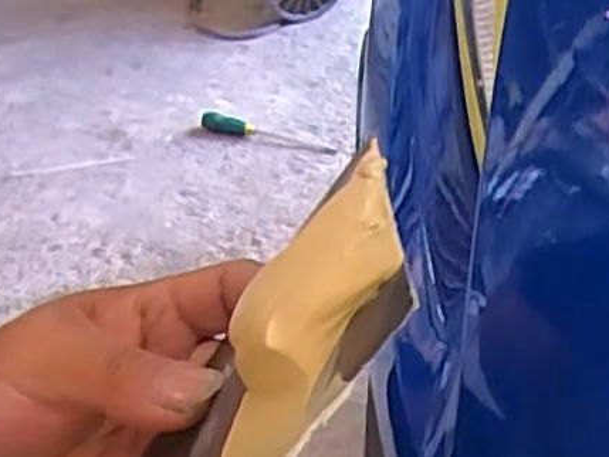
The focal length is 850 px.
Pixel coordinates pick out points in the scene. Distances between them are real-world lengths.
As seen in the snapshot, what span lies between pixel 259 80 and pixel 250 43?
0.391ft

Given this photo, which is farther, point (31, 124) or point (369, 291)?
point (31, 124)

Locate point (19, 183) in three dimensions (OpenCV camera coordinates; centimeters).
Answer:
(-44.0, -6.9, 130.2)

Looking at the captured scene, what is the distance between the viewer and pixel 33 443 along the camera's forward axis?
9.70 inches

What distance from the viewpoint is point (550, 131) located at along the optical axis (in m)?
0.740

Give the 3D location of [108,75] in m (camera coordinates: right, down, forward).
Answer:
(-0.352, -0.274, 1.520)

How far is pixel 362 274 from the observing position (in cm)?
18.3

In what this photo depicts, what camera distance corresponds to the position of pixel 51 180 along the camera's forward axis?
130.4cm

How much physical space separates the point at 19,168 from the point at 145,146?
20.2cm

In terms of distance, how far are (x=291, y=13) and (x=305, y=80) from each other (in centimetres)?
18.0

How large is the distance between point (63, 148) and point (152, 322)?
1241 millimetres

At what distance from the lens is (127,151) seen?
1359 millimetres

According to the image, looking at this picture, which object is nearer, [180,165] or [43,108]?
[180,165]

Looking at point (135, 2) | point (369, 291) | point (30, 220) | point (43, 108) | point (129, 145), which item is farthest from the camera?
point (135, 2)

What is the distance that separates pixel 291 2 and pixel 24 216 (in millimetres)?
684

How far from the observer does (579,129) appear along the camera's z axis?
2.309ft

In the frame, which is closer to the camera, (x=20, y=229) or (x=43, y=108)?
(x=20, y=229)

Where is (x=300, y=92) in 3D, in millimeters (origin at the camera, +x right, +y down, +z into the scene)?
(-7, -237, 1482)

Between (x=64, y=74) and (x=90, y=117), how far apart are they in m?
0.133

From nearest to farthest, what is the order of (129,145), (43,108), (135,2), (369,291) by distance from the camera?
(369,291) < (129,145) < (43,108) < (135,2)

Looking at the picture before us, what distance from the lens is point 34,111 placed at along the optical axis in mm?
1512

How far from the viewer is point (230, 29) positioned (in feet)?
5.382

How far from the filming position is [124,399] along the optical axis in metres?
0.231
